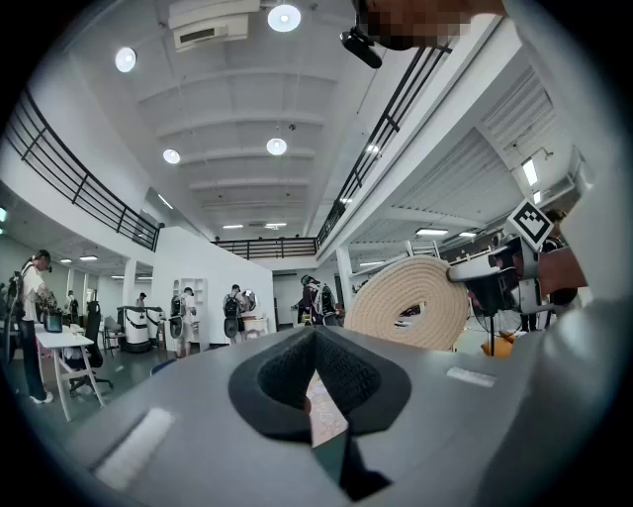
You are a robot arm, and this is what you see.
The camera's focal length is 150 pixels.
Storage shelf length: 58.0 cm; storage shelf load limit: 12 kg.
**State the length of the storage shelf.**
58.0 cm

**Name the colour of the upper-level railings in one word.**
Black

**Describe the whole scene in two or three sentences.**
The camera looks past dark gripper jaws across a grey surface, with a round, beige coiled or woven item standing on the right. Behind it is a spacious white room with ceiling lights, an upper level with dark railings, and several people standing around. On the left, a person stands beside a white table, and a black-and-white square marker is visible on the right.

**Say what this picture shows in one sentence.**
A fisheye view from a gripper shows a grey surface and a round, beige woven item in a large, high-ceilinged room where several people are standing.

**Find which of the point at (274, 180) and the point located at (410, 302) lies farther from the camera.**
The point at (274, 180) is the farther one.

